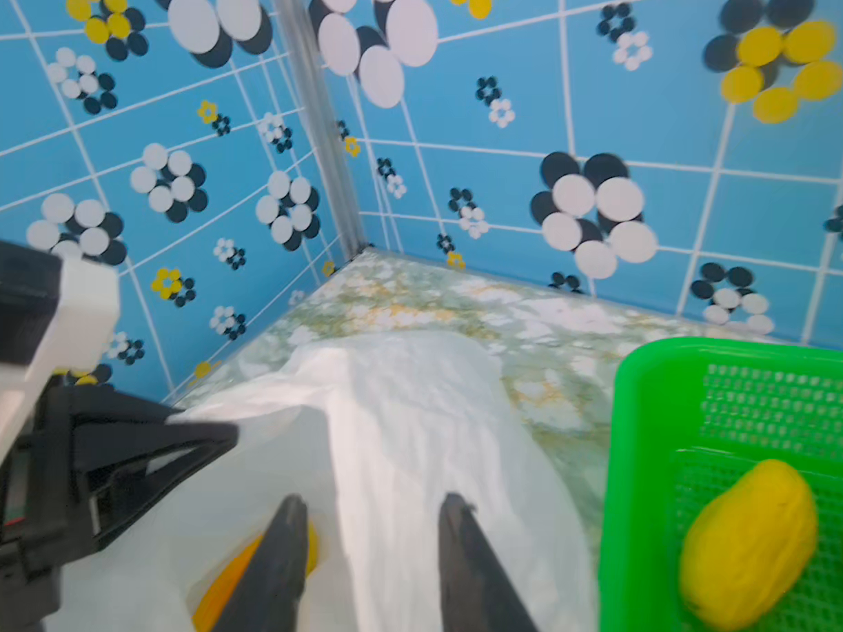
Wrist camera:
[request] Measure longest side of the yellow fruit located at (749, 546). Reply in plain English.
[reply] I make the yellow fruit located at (749, 546) about 118 millimeters.
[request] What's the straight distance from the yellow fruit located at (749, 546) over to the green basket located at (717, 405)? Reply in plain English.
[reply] 126 millimeters or so.
